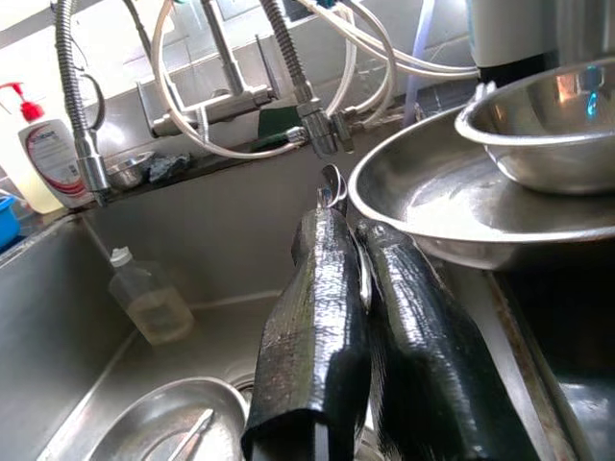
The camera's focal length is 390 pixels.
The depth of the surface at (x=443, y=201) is 22.7 centimeters.
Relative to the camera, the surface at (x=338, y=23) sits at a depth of 38.8 centimeters.
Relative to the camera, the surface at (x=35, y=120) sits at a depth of 54.9 centimeters.
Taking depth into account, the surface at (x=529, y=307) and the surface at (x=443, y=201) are 10.0 centimeters apart.
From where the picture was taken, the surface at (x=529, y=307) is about 13.8 centimeters away.
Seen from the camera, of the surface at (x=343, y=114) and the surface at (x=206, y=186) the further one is the surface at (x=206, y=186).
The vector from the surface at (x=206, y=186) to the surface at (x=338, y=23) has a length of 28.3 centimeters.
